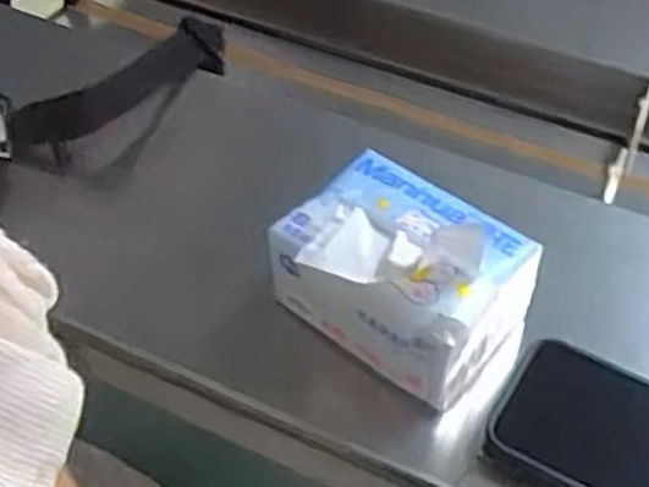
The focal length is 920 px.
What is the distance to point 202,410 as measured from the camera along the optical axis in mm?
683

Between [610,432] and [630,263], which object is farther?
[630,263]

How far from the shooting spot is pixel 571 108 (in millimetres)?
716

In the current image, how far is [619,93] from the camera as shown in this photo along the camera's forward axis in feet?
2.281

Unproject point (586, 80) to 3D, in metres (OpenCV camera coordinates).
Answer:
(0.202, -0.126, 0.703)

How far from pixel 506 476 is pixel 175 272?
0.762 feet

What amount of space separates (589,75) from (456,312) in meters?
0.331

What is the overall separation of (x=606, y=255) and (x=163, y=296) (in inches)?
10.54

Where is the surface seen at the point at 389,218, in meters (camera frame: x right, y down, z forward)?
(0.034, -0.013, 0.487)

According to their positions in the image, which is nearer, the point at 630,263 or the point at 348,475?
the point at 630,263

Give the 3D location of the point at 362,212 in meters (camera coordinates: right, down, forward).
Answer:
(0.020, -0.017, 0.490)

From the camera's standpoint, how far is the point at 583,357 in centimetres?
49.5

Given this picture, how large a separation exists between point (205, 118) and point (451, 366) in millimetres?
270

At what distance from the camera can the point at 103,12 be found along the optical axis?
801mm

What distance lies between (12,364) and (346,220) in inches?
12.09

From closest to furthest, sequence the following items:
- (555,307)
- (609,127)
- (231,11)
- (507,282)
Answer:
(507,282) → (555,307) → (609,127) → (231,11)

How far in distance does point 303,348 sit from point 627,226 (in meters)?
0.215

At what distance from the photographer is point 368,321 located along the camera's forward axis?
0.469 m

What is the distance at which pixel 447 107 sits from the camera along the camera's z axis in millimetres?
723

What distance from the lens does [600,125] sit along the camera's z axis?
70.4cm

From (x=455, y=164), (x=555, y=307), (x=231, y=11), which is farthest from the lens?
(x=231, y=11)

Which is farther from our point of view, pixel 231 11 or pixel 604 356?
pixel 231 11

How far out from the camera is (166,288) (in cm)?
56.0
